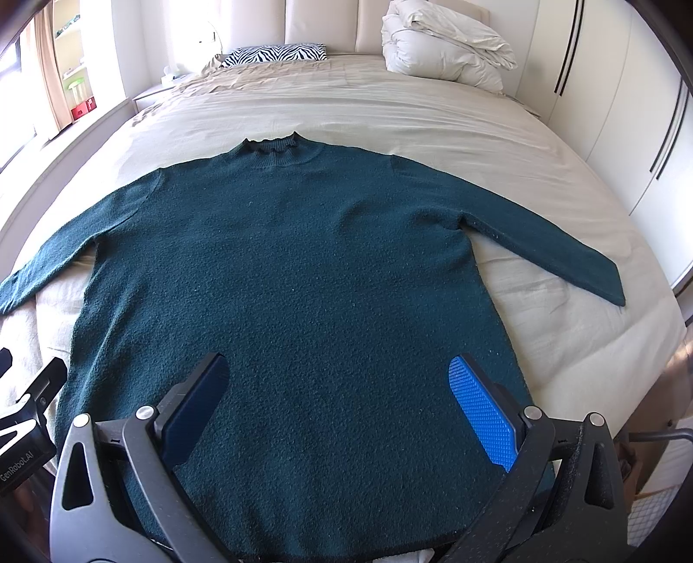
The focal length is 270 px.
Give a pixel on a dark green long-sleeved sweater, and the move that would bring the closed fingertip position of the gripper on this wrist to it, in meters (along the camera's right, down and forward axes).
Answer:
[294, 268], offset (-0.044, -0.046, 0.129)

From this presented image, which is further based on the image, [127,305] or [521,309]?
[521,309]

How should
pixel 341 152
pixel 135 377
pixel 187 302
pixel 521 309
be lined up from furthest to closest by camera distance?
1. pixel 341 152
2. pixel 521 309
3. pixel 187 302
4. pixel 135 377

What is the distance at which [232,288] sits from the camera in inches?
9.39

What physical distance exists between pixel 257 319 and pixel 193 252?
116mm

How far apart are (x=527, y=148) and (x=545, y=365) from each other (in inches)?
28.18

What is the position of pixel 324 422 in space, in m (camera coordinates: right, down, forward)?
(-0.010, 0.107, 0.181)

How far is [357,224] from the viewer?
310 millimetres

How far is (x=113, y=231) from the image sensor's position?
27.8 cm

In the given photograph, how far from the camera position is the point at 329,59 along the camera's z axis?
1156mm

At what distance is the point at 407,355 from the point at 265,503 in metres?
0.166

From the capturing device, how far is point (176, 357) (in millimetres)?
193

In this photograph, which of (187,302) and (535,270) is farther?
(535,270)

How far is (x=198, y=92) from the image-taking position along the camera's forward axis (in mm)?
771

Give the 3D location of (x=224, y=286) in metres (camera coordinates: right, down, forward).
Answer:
(-0.109, 0.007, 0.239)

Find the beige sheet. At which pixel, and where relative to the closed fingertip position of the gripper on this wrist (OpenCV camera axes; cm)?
(432,126), offset (24.4, -43.4, 45.8)

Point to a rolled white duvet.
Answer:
(447, 44)

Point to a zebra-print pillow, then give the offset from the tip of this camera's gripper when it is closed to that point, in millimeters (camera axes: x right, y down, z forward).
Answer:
(277, 54), offset (-353, -1328, 982)

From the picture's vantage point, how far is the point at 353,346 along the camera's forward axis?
0.217m

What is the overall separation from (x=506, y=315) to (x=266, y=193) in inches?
13.74

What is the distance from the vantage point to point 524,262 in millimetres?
334
